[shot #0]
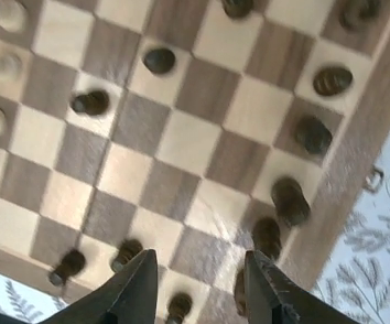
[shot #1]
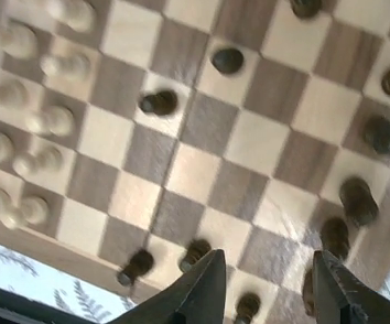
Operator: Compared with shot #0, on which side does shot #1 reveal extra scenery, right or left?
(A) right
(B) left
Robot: B
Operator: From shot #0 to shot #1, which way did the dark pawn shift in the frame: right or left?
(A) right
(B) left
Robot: A
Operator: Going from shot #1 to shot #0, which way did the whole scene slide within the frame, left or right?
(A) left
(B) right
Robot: A
